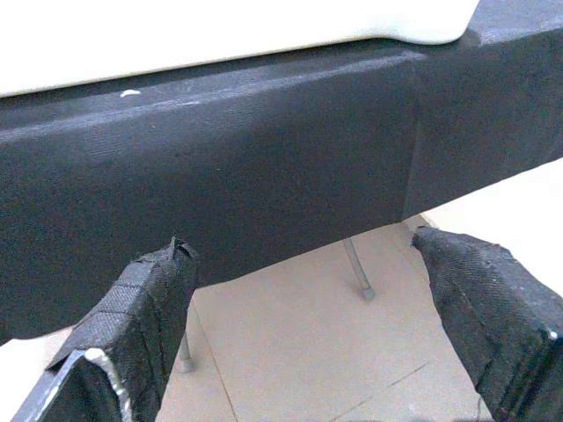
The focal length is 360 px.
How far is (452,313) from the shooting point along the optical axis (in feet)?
0.279

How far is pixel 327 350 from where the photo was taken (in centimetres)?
80.3

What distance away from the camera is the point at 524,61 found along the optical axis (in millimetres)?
234

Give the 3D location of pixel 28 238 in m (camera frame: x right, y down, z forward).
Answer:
(-0.122, 0.013, 0.168)

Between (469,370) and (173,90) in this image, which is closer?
(469,370)

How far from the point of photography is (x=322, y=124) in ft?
0.650

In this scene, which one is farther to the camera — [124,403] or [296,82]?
[296,82]

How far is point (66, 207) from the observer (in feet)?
0.547

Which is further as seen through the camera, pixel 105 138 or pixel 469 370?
pixel 105 138

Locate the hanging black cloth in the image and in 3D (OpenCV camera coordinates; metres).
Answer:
[265, 168], at (-0.011, -0.024, 0.198)

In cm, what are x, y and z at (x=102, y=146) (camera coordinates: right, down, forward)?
(-8.3, -2.9, 16.0)

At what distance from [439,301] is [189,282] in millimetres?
66

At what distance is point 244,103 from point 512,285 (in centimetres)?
14.5

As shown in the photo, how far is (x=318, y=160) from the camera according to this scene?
0.210 meters

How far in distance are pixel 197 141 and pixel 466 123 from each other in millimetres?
182

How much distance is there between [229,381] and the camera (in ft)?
2.473

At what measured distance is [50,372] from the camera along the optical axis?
0.188 ft

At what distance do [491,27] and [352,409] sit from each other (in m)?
0.726
